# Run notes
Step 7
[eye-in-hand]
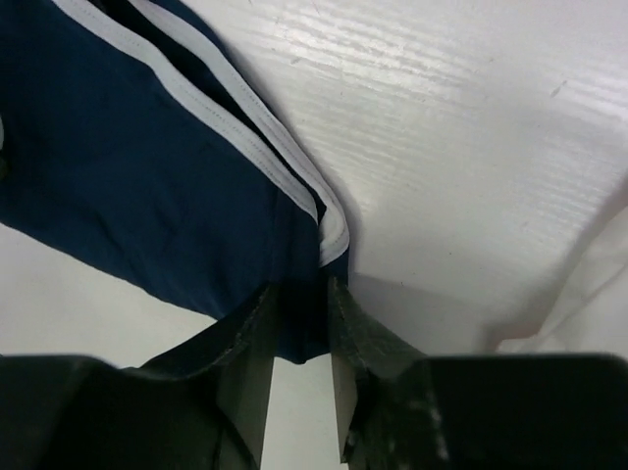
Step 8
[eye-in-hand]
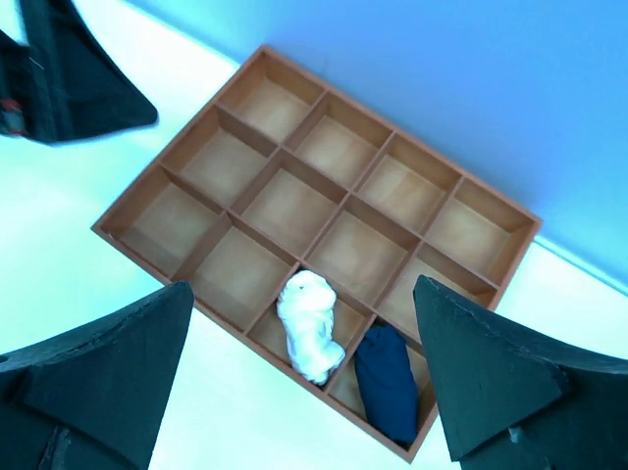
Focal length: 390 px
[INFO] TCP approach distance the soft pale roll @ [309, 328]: 7.8 cm
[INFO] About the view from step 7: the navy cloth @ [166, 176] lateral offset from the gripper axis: left 6.1 cm
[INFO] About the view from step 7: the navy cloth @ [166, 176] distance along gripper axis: 5.0 cm
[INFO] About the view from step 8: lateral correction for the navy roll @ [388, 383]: right 6.7 cm
